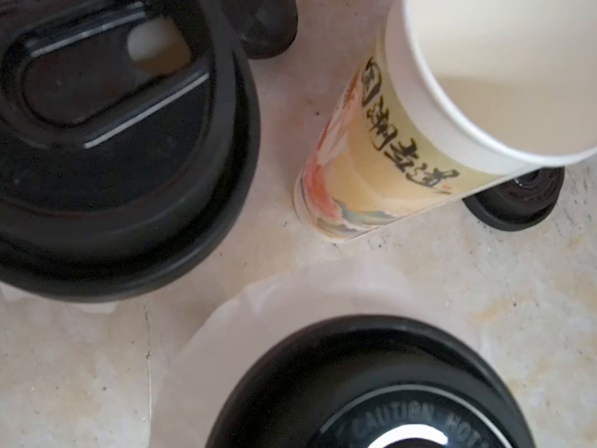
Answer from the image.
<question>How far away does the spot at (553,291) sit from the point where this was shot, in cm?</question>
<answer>34.8 cm</answer>
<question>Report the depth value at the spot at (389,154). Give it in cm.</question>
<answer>17.8 cm</answer>
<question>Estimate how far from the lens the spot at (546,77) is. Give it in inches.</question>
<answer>7.4 in</answer>
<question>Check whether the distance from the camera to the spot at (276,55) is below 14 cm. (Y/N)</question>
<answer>N</answer>
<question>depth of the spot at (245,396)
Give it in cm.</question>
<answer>9.4 cm</answer>
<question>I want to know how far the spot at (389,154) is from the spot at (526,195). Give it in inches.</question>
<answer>8.1 in</answer>
